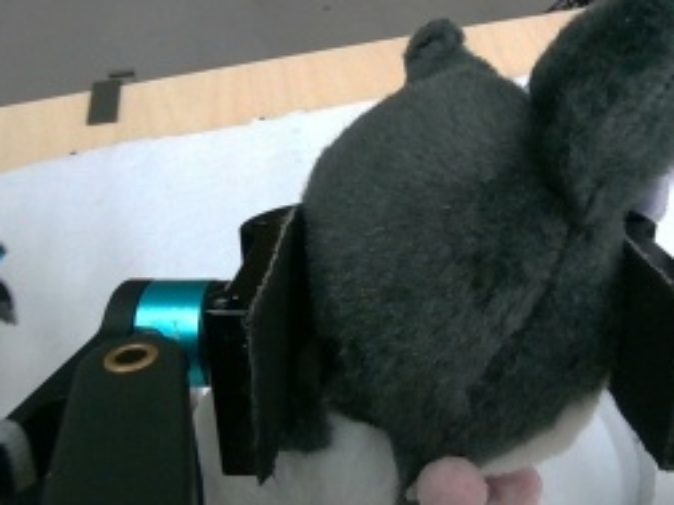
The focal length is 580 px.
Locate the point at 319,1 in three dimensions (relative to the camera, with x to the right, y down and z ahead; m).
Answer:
(-0.043, -0.653, 1.485)

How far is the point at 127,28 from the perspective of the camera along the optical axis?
1.44 meters

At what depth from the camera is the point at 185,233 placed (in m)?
0.35

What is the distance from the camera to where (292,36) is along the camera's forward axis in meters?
1.41

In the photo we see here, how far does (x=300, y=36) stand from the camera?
1408 millimetres

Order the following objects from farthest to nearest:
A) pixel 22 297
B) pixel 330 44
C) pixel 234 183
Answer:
pixel 330 44 > pixel 234 183 > pixel 22 297

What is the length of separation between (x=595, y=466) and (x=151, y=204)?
0.921 feet

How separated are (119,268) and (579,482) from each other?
0.26m

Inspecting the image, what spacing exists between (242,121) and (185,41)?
1.11 meters

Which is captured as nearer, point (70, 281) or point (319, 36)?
point (70, 281)

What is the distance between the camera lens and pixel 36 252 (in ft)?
1.13

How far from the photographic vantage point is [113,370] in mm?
67

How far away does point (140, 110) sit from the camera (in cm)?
43.0

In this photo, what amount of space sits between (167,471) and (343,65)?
0.43 metres

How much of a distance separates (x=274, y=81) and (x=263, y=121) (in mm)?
65

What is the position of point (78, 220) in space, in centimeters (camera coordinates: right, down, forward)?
(-15.2, -1.9, 35.5)

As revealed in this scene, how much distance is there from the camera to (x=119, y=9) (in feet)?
4.87

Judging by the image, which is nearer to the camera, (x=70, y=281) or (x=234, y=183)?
(x=70, y=281)

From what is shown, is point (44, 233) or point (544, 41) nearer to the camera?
point (44, 233)

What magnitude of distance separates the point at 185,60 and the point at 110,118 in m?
1.02

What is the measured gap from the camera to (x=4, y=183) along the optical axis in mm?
374

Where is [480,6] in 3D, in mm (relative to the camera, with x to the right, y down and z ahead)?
(377, -646, 1472)

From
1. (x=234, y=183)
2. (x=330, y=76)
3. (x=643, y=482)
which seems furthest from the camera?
(x=330, y=76)
